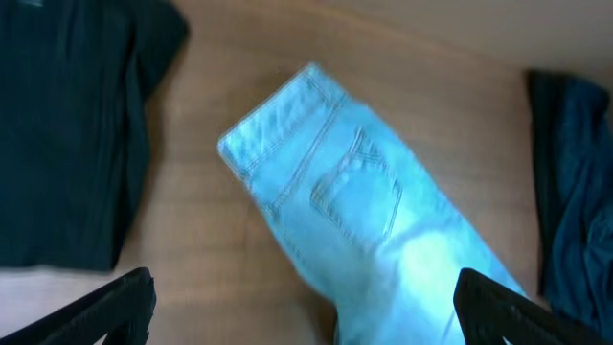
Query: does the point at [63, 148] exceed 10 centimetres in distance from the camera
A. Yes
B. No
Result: A
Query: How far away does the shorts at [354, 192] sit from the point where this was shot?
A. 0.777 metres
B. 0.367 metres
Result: B
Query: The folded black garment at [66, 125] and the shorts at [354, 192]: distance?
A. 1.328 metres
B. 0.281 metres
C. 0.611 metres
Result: B
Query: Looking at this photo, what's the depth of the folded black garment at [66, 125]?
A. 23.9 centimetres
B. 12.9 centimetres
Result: A
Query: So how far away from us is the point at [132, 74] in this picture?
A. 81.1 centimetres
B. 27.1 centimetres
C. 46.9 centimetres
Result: B
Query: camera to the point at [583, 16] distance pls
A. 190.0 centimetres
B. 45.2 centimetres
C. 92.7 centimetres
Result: B
